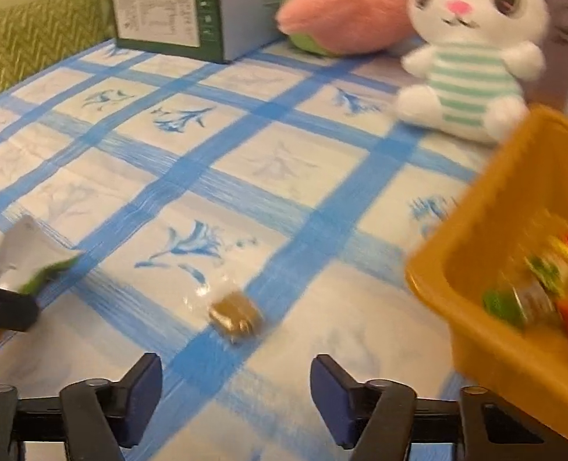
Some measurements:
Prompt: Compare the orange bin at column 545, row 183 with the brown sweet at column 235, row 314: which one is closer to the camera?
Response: The brown sweet

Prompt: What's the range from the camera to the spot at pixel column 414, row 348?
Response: 20.9 cm

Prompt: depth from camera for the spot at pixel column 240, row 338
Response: 21.4 cm

